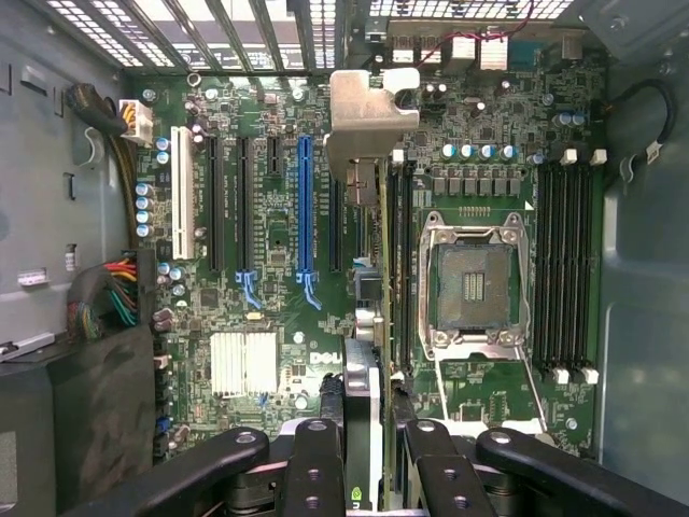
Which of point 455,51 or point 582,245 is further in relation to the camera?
point 582,245

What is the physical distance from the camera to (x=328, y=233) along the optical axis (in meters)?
0.290

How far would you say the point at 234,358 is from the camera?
0.956 ft

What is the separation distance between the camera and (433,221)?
291mm

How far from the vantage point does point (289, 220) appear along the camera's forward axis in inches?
11.43

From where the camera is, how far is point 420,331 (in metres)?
0.295

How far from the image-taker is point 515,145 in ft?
0.951

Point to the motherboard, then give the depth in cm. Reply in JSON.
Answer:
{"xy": [269, 355], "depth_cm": 29.1}

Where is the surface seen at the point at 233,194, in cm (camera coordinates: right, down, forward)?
(-7.5, -4.7, 28.8)

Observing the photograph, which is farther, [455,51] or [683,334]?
[455,51]

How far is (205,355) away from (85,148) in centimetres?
15.0

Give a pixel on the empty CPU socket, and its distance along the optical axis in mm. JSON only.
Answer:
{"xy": [475, 285], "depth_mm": 294}

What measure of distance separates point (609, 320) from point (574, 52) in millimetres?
178

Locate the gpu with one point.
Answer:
(365, 119)

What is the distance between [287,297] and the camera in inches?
11.55

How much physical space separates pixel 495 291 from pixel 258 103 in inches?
8.15

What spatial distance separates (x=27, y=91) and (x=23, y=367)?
12.8cm

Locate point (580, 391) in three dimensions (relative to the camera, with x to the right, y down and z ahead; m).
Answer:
(0.170, 0.092, 0.302)

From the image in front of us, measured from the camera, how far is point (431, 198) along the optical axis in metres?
0.291

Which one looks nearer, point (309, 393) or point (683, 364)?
point (683, 364)
